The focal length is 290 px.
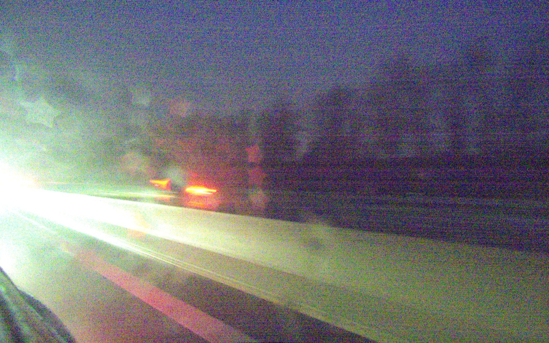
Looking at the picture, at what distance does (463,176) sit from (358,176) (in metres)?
11.3

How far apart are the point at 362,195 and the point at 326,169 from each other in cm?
1234

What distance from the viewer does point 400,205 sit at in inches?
1101

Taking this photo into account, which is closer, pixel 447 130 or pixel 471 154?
pixel 471 154

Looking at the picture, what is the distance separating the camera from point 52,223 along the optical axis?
960 cm

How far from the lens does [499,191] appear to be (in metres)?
25.6

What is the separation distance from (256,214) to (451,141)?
36.3m

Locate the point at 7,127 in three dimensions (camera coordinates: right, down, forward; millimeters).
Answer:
(-3699, -582, 4013)

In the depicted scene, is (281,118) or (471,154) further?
(281,118)

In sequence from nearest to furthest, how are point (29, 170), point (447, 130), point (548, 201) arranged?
point (29, 170) → point (548, 201) → point (447, 130)

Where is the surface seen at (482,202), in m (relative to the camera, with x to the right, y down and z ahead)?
(17.45, 2.57, 23.45)

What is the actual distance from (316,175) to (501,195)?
21.1 metres

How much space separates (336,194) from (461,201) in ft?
39.3

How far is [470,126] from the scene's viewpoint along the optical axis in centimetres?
3330

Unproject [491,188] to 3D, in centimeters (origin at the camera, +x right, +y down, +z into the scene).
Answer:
(2038, 163, 2634)

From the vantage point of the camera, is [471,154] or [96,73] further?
[471,154]

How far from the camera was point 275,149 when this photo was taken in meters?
48.5

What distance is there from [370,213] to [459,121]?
30.4m

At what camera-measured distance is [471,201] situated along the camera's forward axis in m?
23.9

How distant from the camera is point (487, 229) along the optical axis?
38.5ft

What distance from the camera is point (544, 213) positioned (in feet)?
68.6

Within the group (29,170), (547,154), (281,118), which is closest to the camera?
(29,170)

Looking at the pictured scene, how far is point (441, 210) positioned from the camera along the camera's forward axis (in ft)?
83.3
